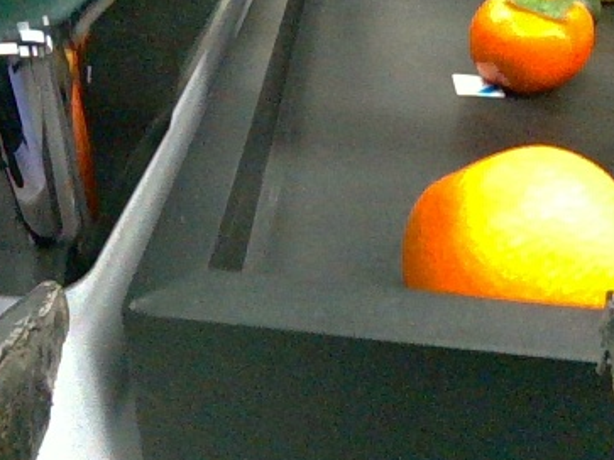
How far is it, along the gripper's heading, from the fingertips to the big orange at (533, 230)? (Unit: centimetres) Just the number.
10.1
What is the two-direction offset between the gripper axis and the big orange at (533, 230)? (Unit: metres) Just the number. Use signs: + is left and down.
[-0.076, 0.057]
